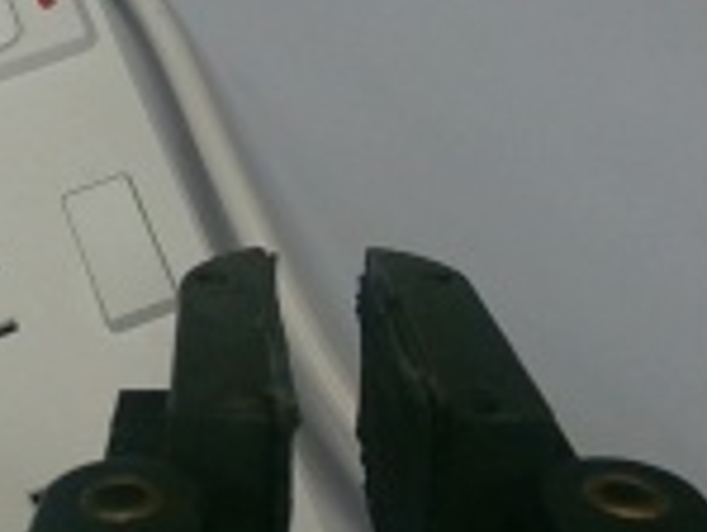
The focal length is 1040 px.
- How far away from the viewer does the spot at (x=26, y=7) sit? Answer in millimeters.
= 205
- Estimate the real-world distance between the spot at (x=339, y=59) and the spot at (x=16, y=216). Answer in millimeters.
= 86
- How far away from the viewer does the spot at (x=543, y=529) sit? Answer in millimeters.
= 73
- How far away from the viewer does the spot at (x=533, y=263) sit? Answer in millimeters.
= 226
